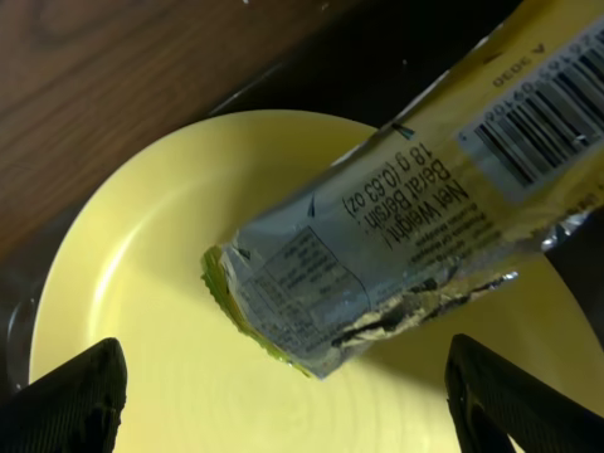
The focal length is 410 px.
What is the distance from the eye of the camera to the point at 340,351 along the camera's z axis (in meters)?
0.108

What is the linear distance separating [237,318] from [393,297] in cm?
5.1

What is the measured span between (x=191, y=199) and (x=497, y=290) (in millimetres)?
98

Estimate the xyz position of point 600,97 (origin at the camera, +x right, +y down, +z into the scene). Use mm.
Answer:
(49, -21, 70)

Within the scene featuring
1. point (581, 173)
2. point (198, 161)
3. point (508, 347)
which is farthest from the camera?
point (198, 161)

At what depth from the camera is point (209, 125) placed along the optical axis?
130 millimetres

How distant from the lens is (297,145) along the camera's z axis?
12.5 centimetres

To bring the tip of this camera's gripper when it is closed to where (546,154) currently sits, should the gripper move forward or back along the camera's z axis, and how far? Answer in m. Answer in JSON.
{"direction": "back", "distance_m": 0.021}

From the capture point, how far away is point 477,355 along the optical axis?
0.084m

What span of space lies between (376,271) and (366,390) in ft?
0.172

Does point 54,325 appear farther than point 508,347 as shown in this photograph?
Yes

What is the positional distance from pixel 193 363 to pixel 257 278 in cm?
5.6

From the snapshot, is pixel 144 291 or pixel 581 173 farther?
pixel 144 291

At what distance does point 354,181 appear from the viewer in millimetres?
93

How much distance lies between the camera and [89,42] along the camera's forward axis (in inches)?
7.25

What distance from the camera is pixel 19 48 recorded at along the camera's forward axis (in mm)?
203

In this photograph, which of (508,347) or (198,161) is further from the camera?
(198,161)

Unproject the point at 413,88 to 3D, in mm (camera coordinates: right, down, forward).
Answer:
(35, -43, 129)

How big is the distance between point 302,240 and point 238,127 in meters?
0.050

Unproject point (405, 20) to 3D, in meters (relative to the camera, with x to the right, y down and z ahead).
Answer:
(0.033, -0.065, 0.131)

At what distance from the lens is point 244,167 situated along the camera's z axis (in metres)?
0.134

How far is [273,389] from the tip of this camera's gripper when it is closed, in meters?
0.044

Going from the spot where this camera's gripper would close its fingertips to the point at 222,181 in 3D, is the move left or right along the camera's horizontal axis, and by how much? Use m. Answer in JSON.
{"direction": "left", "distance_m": 0.021}

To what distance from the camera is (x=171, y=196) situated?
0.140 metres

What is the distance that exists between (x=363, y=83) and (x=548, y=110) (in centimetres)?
7.1

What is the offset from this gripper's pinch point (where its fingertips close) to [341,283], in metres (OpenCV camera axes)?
(0.015, -0.021, 0.002)

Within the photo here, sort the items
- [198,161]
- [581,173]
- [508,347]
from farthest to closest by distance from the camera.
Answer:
1. [198,161]
2. [508,347]
3. [581,173]
